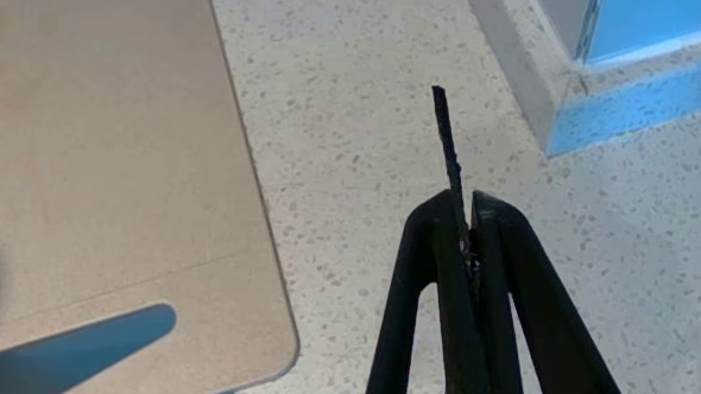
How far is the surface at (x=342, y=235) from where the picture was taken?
35.9 cm, roughly.
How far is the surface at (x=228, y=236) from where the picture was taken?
36.1 cm, roughly.
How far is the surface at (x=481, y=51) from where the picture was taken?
40.3 cm, roughly.
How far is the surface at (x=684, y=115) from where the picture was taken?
37.6 cm, roughly.
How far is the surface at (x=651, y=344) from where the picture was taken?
32.1 cm, roughly.
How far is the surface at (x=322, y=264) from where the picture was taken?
35.3 cm, roughly.
